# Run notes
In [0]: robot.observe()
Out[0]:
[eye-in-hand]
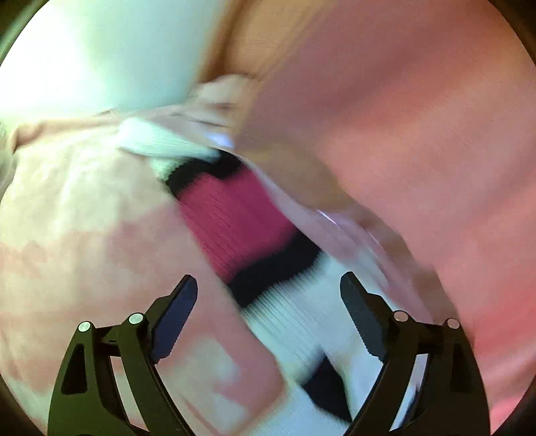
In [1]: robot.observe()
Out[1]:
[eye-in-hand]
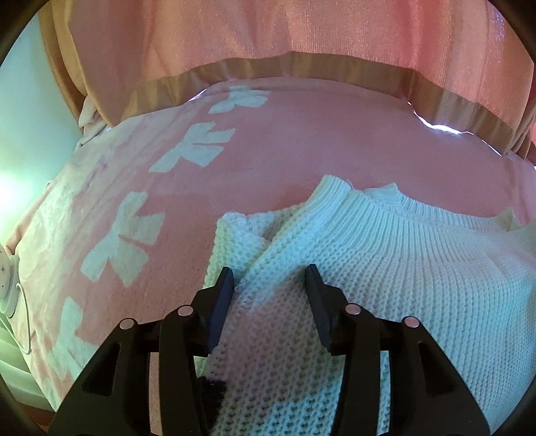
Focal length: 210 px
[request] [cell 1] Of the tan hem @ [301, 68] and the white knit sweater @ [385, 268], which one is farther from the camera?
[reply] the tan hem
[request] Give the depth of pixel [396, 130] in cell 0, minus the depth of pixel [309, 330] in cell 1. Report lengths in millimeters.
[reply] 101 mm
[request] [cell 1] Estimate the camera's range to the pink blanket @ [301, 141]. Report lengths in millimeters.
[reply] 228 mm
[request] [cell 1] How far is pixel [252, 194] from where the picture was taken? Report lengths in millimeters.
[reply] 184 mm
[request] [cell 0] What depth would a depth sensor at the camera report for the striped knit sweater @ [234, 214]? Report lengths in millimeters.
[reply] 230 mm
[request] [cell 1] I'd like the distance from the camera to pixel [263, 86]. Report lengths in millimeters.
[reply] 324 mm
